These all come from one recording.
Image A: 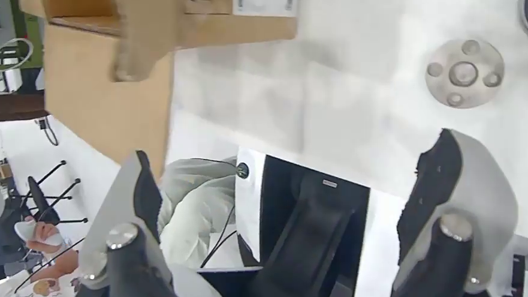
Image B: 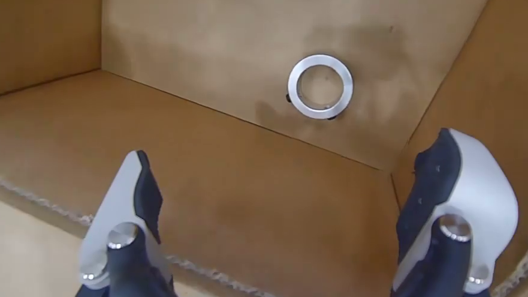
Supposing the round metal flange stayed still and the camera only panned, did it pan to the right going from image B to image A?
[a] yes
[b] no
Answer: [b]
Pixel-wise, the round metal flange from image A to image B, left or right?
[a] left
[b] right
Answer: [a]
